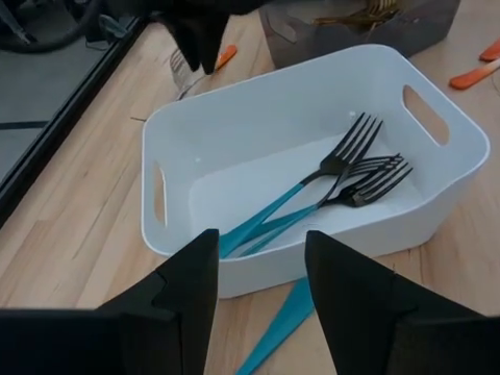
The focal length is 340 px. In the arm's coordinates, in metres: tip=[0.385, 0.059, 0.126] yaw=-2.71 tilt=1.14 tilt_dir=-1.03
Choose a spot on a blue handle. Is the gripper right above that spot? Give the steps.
Blue handle: at (296, 310)
Spot straight below the gripper: (304, 370)
Gap right in the image: about 0.000 m
Gap up in the image: about 0.035 m
Image right, in the arm's axes = (cos(yaw), sin(yaw)) = (cos(-2.71), sin(-2.71)) = (-0.908, -0.418)
Image up, in the arm's axes = (-sin(yaw), cos(yaw)) = (0.418, -0.908)
Move = gap right * image right + gap up * image up = 0.000 * (-0.908, -0.418) + 0.035 * (0.418, -0.908) = (0.015, -0.032) m
Target = tip + move = (0.385, 0.059) + (0.015, -0.032) = (0.400, 0.027) m
Length of the move = sqrt(0.015^2 + (-0.032)^2) = 0.035 m
Lined up (within 0.02 m)? 0.035 >= 0.02, so no
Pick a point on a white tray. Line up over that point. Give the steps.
White tray: at (236, 141)
Spot straight below the gripper: (304, 370)
Gap right in the image: about -0.031 m
Gap up in the image: about 0.177 m
Image right, in the arm's axes = (cos(yaw), sin(yaw)) = (cos(-2.71), sin(-2.71)) = (-0.908, -0.418)
Image up, in the arm's axes = (-sin(yaw), cos(yaw)) = (0.418, -0.908)
Move = gap right * image right + gap up * image up = -0.031 * (-0.908, -0.418) + 0.177 * (0.418, -0.908) = (0.102, -0.148) m
Target = tip + move = (0.385, 0.059) + (0.102, -0.148) = (0.487, -0.089) m
Length of the move = sqrt(0.102^2 + (-0.148)^2) = 0.180 m
Already lined up (within 0.02 m)? 0.180 >= 0.02, so no
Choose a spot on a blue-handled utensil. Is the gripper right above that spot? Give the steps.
Blue-handled utensil: at (347, 154)
Spot straight below the gripper: (304, 370)
Gap right in the image: about 0.060 m
Gap up in the image: about 0.159 m
Image right, in the arm's axes = (cos(yaw), sin(yaw)) = (cos(-2.71), sin(-2.71)) = (-0.908, -0.418)
Image up, in the arm's axes = (-sin(yaw), cos(yaw)) = (0.418, -0.908)
Move = gap right * image right + gap up * image up = 0.060 * (-0.908, -0.418) + 0.159 * (0.418, -0.908) = (0.012, -0.169) m
Target = tip + move = (0.385, 0.059) + (0.012, -0.169) = (0.397, -0.110) m
Length of the move = sqrt(0.012^2 + (-0.169)^2) = 0.169 m
Lined up (within 0.02 m)? 0.169 >= 0.02, so no
